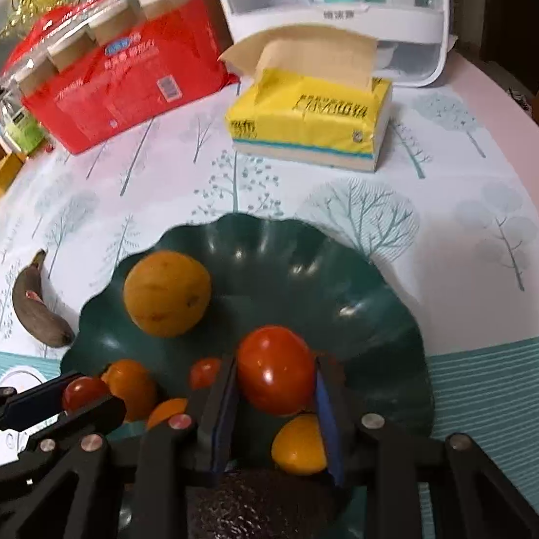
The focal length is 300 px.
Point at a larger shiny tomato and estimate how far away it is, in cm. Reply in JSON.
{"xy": [276, 369], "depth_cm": 10.3}
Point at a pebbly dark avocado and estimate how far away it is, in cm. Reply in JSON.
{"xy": [254, 522], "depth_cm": 9.2}
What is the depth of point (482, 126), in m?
0.228
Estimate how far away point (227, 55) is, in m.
0.184
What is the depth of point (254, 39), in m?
0.171
